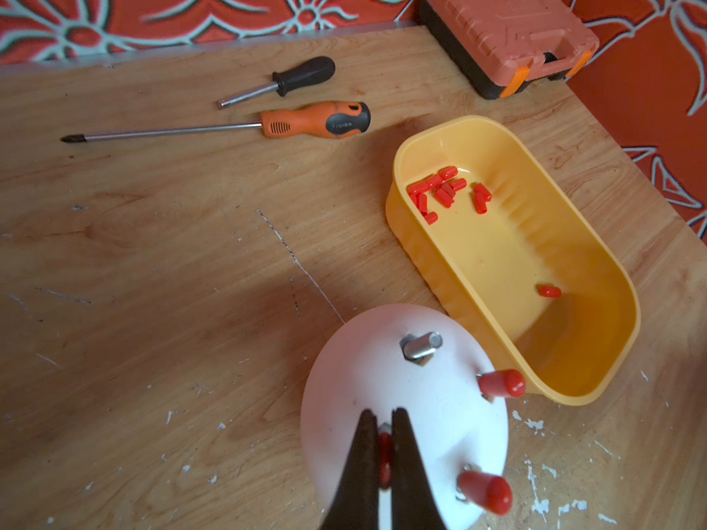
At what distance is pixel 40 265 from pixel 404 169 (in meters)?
0.28

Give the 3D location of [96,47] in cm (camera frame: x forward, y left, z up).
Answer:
(31.1, 24.8, 19.8)

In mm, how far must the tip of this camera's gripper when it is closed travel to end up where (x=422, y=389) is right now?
40

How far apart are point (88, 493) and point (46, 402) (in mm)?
57

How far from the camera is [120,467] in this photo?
7.72 inches

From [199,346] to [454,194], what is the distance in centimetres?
27.3

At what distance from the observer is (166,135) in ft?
0.93

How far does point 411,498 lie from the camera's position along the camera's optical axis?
0.06 m

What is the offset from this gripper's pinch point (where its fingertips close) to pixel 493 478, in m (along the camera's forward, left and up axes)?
(0.013, -0.043, -0.027)

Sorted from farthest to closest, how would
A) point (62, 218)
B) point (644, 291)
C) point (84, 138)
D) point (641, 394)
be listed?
point (644, 291) → point (641, 394) → point (84, 138) → point (62, 218)

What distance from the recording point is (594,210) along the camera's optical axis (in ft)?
1.25

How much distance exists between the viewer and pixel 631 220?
1.287ft

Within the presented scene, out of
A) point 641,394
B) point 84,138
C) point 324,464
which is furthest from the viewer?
point 641,394

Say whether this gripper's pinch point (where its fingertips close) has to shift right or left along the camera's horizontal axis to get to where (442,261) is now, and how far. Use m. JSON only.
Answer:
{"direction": "right", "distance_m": 0.063}

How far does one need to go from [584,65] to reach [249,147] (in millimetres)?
644

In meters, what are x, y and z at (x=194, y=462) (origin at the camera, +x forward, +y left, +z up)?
(0.203, 0.099, -0.117)

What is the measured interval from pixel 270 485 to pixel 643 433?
0.35 metres

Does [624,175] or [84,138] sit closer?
[84,138]

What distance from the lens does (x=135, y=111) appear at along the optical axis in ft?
0.93

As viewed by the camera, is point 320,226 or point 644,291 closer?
point 320,226

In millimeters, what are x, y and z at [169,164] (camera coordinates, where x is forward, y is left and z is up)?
(273, 157, 82)

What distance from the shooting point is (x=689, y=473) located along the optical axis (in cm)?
26.8

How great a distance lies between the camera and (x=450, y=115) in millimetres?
383

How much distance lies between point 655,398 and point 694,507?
9.0cm

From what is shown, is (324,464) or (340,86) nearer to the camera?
(324,464)

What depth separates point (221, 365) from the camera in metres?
0.23

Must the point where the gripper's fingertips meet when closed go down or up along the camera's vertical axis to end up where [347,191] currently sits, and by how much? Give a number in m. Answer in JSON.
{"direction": "up", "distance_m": 0.118}
